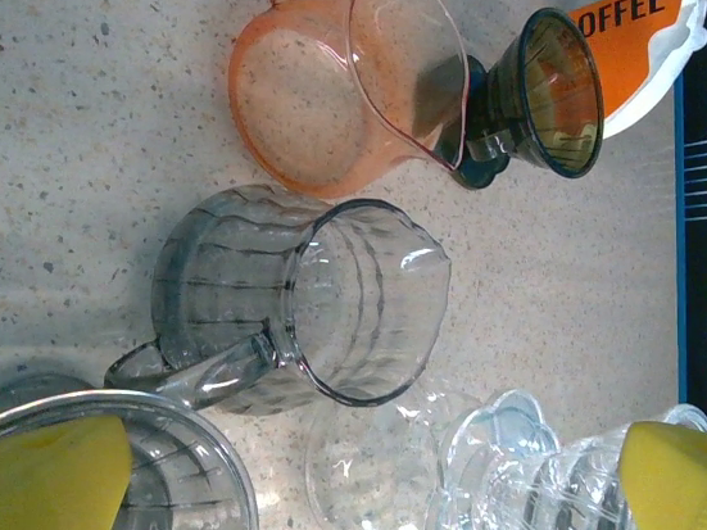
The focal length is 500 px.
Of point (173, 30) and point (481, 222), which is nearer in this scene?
point (173, 30)

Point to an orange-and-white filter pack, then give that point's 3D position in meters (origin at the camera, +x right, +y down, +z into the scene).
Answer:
[642, 45], at (0.239, -0.181, 0.402)

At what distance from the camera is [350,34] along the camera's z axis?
192mm

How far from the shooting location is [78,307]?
208mm

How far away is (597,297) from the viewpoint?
1.664 feet

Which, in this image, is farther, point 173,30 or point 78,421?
point 173,30

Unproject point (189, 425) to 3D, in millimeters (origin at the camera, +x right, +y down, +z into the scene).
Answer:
(-51, 50, 156)

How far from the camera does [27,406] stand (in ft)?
0.428

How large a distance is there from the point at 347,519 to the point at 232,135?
0.223 metres

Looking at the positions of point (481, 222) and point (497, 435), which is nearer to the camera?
point (497, 435)

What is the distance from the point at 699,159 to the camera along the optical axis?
2.308 ft

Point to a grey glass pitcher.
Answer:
(315,302)

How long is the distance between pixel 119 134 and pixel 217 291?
8.8 cm

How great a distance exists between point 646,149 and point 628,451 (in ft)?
2.055

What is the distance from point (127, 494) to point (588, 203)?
0.474 m

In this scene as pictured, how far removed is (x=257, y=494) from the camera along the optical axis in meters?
0.256

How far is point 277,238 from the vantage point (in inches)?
7.16

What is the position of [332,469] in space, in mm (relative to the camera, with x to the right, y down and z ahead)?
(-12, 116, 284)

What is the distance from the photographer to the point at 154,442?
0.531 ft
